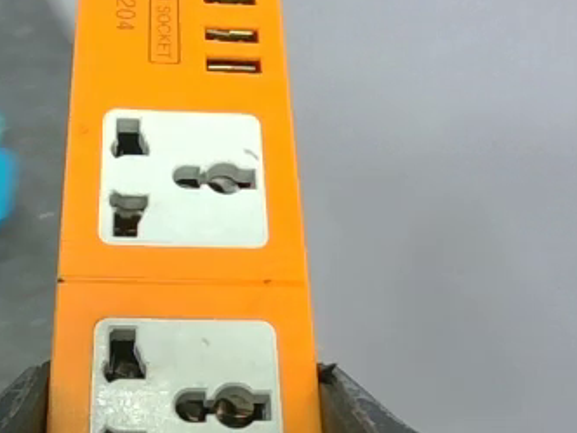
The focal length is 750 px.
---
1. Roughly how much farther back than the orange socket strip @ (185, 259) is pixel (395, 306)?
Pixel (395, 306) is farther by 45.4 centimeters.
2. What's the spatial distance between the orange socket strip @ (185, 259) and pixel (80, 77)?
Roughly 5.0 centimeters in a straight line.
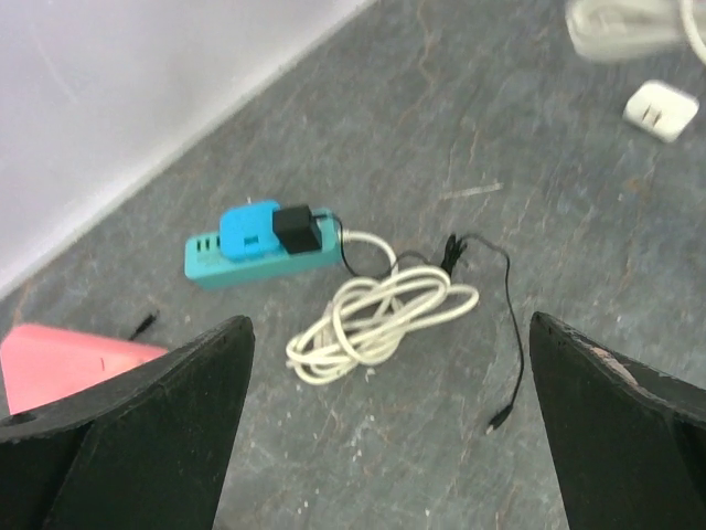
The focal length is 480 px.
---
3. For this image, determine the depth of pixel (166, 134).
Roughly 61.6 centimeters from the viewpoint.
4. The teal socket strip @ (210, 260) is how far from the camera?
It's about 50.0 centimeters away.
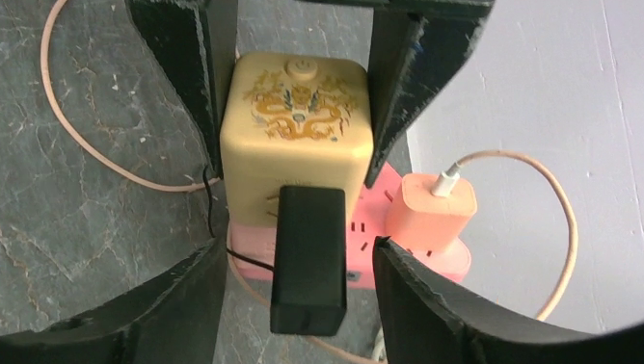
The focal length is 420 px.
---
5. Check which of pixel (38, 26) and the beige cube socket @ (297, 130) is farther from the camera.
It's pixel (38, 26).
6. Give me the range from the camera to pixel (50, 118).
Estimated at 19.4 centimeters.
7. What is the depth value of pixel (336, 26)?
The depth is 45.5 centimeters.
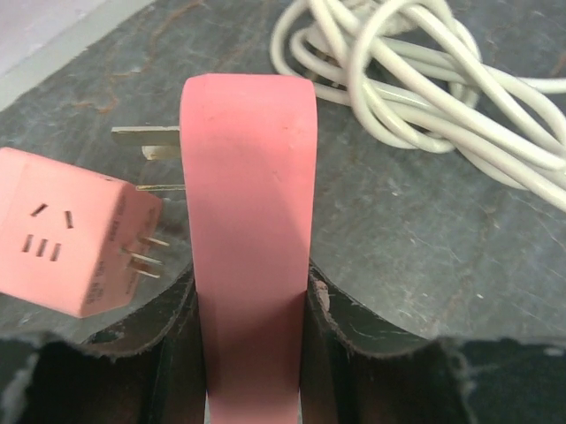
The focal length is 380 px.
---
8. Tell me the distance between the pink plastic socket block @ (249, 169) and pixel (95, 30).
Estimated: 20.3 centimeters.
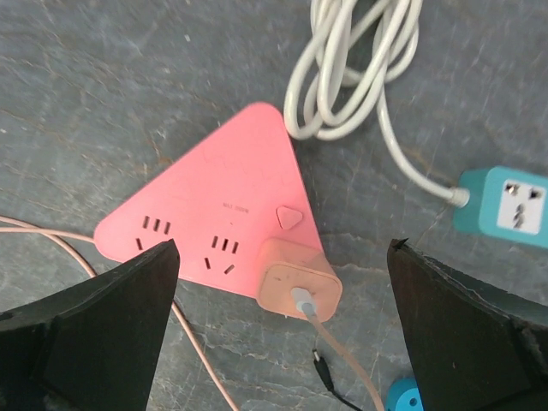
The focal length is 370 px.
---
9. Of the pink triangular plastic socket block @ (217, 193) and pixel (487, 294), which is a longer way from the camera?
The pink triangular plastic socket block @ (217, 193).
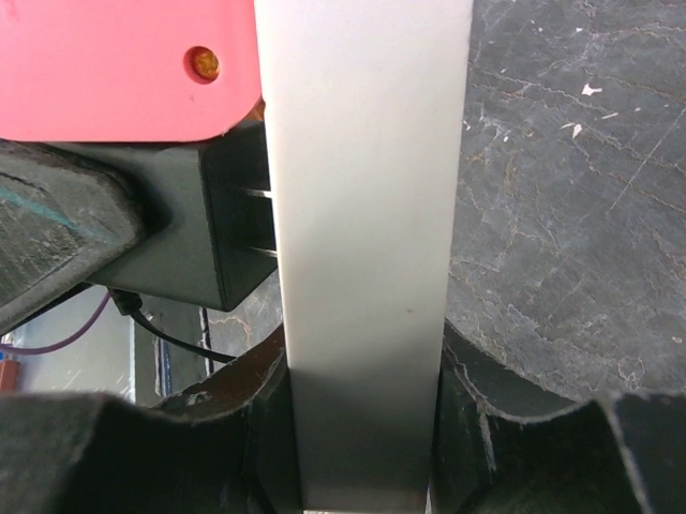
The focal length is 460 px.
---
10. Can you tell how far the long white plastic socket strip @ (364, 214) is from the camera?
About 7.9 centimeters from the camera.
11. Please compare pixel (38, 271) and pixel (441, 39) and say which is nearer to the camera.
That would be pixel (441, 39).
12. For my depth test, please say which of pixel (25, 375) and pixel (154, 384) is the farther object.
The more distant is pixel (25, 375).
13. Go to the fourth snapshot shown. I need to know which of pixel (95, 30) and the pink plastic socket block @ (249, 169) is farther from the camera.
Pixel (95, 30).
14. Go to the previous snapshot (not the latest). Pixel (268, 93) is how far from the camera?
26.3 centimeters or so.
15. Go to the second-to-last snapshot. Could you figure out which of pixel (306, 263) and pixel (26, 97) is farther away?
Pixel (26, 97), it's more distant.
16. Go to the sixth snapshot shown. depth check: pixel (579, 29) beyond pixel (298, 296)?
Yes
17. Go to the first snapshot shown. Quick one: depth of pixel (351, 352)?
I'd say 63.6 centimeters.
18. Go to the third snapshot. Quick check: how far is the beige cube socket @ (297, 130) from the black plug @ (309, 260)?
approx 4.6 centimeters
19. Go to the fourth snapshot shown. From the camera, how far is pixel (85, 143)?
It's about 21.5 centimeters away.
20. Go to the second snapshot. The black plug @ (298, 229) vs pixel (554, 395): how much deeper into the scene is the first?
Approximately 31.8 centimeters.
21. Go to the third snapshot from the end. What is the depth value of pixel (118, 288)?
I'd say 18.1 centimeters.
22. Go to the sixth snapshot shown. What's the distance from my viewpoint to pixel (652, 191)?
It's about 21.0 centimeters away.
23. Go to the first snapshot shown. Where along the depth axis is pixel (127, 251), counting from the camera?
14.1 centimeters from the camera.
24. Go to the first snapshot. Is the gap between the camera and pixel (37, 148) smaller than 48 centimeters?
No
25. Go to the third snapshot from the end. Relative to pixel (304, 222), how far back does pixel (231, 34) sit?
Approximately 13.3 centimeters.
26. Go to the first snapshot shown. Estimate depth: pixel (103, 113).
Looks like 15.8 centimeters.
